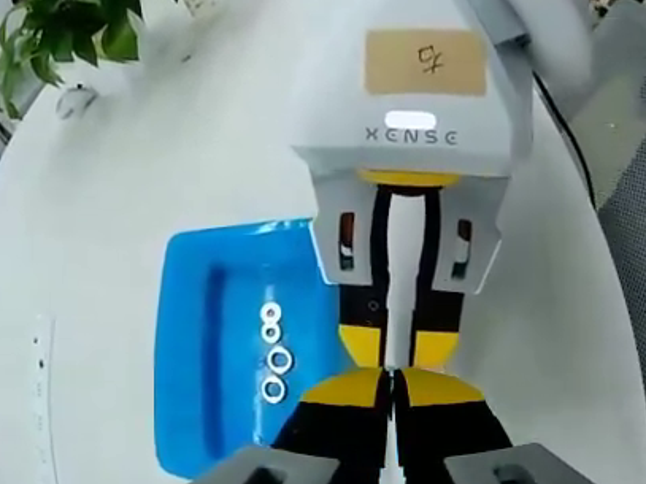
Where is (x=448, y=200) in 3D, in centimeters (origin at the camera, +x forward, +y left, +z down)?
(13.2, -5.2, -1.7)

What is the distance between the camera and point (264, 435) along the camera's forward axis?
20.6 centimetres

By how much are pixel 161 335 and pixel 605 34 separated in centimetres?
45.3

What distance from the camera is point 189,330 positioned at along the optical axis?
9.05 inches

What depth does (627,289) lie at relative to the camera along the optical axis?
0.216 m

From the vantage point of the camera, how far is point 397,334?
8.71 inches

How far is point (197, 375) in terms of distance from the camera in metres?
0.225

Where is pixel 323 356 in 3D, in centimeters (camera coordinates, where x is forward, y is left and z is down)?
(22.3, 0.2, 7.9)

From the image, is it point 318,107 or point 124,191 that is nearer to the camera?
point 318,107

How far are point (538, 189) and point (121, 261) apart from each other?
0.404 m

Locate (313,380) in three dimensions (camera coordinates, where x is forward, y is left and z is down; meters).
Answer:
(0.218, 0.010, 0.094)

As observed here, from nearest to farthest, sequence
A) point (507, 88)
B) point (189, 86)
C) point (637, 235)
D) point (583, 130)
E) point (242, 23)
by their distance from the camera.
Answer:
point (507, 88)
point (637, 235)
point (583, 130)
point (189, 86)
point (242, 23)

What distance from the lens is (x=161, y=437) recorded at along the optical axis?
0.562 feet

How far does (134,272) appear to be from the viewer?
29.3 cm

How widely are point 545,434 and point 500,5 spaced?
24.2 cm

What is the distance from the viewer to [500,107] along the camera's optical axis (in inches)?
2.33

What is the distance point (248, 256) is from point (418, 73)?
208mm

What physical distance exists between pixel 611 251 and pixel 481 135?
31.0cm

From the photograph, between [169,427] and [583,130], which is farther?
[583,130]

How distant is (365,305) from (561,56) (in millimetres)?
132

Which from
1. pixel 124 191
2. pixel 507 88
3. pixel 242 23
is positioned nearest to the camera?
pixel 507 88

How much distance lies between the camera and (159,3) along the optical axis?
2.265 ft

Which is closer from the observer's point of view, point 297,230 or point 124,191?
point 297,230
